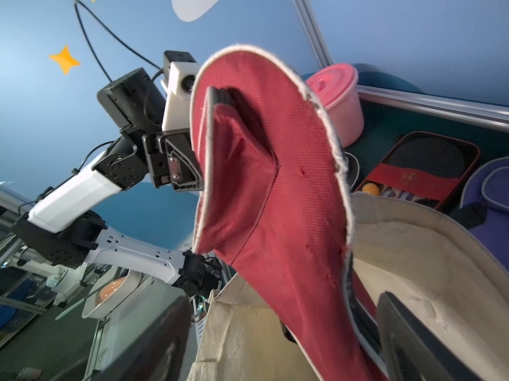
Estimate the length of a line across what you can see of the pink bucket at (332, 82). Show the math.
True size: about 21.9 cm
Opposite edges: (326, 67), (362, 130)
Apparent size = sqrt((362 - 326)^2 + (130 - 67)^2) = 73 px
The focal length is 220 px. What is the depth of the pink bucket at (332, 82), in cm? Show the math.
Distance from the camera = focal length * true size / apparent size = 220 * 21.9 / 73 = 66.0 cm
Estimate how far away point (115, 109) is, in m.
0.305
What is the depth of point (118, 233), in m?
0.484
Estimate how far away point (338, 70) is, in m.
0.669
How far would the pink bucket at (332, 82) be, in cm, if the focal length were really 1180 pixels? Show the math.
Distance from the camera = focal length * true size / apparent size = 1180 * 21.9 / 73 = 354.0 cm
